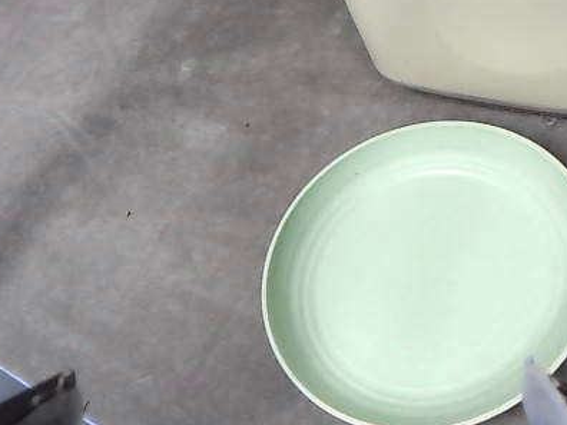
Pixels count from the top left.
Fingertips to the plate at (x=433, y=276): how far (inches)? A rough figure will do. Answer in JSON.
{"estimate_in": 10}
